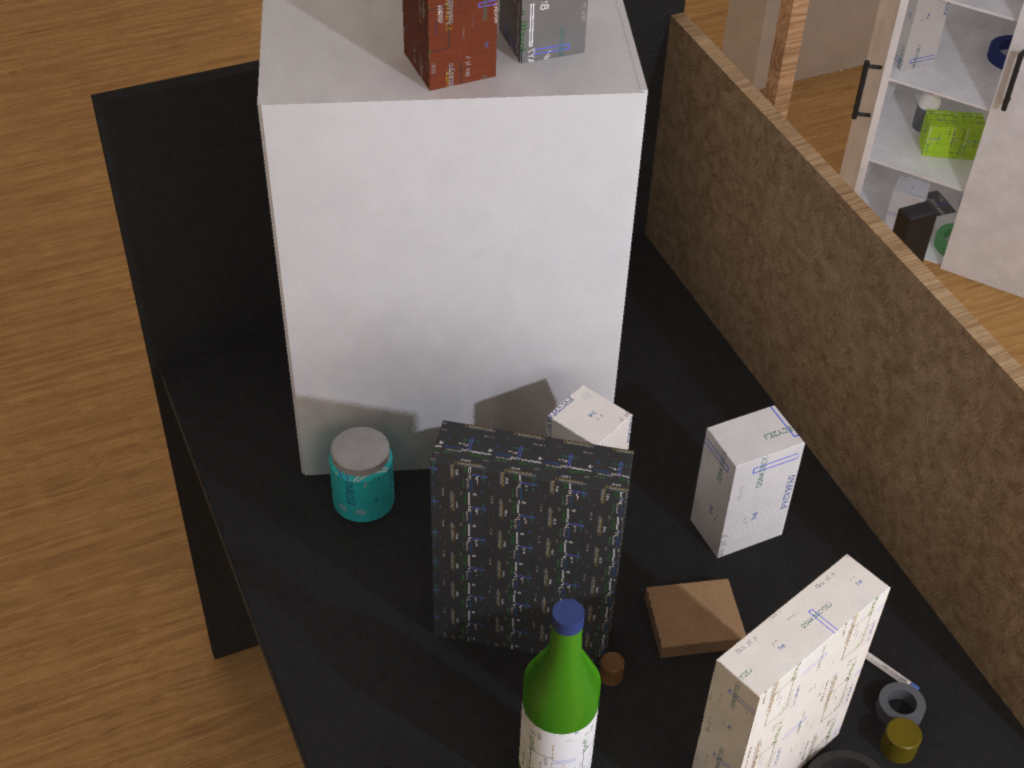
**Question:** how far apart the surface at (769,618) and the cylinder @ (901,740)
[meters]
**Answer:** ~0.30 m

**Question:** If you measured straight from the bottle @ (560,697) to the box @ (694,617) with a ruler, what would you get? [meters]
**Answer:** Around 0.34 m.

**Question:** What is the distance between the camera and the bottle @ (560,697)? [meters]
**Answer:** I'd say 1.38 m.

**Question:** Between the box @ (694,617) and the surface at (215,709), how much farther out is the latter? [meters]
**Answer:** 0.74 m, approximately.

